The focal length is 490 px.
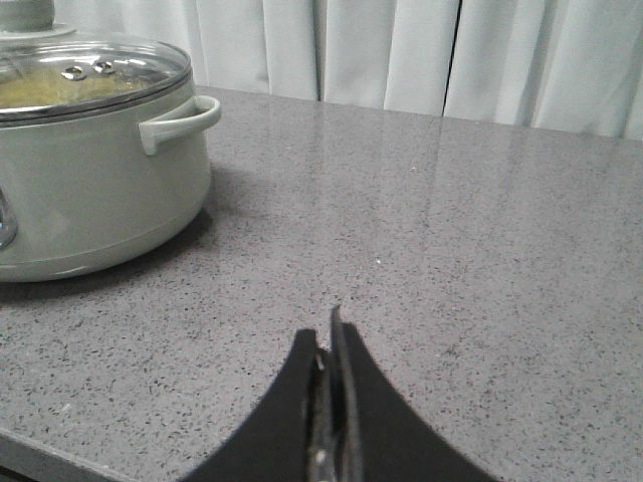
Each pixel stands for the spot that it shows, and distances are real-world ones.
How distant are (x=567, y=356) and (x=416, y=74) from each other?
1.673 ft

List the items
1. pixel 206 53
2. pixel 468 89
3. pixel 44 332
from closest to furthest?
pixel 44 332 → pixel 468 89 → pixel 206 53

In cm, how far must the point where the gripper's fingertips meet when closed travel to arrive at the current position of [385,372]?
21.3

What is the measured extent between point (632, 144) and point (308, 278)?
524 mm

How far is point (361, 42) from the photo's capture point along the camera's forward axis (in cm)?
74.3

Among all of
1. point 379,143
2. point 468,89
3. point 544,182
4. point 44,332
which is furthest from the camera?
point 468,89

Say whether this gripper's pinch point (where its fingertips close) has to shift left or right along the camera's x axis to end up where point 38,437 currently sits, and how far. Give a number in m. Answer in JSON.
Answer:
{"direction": "left", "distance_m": 0.157}

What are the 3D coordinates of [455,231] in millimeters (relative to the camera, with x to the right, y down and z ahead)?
(129, 2, 465)

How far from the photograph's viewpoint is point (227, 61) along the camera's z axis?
2.729 ft

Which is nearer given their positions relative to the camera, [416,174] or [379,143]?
[416,174]

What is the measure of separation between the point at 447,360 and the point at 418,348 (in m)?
0.020

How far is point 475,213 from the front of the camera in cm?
49.4

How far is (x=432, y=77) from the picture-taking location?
2.389 feet

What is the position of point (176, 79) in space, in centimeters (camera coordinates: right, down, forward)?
(-10.8, -11.3, 37.6)

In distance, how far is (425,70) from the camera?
727mm

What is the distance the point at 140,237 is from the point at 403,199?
26.7cm

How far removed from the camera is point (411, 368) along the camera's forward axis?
32.0 centimetres

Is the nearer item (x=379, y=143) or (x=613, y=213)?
(x=613, y=213)

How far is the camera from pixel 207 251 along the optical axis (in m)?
0.427

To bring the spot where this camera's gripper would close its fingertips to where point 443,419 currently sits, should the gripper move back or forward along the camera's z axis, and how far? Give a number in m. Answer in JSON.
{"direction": "forward", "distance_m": 0.171}

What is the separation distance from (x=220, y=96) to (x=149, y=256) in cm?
45.7

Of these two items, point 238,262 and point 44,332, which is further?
point 238,262

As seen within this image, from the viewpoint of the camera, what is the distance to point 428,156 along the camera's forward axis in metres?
0.617

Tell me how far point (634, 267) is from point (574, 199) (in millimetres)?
123

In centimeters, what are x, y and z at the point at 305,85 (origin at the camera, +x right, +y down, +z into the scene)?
(-2.1, -23.2, 80.0)

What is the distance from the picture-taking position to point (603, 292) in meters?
0.391

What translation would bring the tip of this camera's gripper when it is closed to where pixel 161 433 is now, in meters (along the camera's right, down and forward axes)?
(-0.090, 0.081, 0.160)
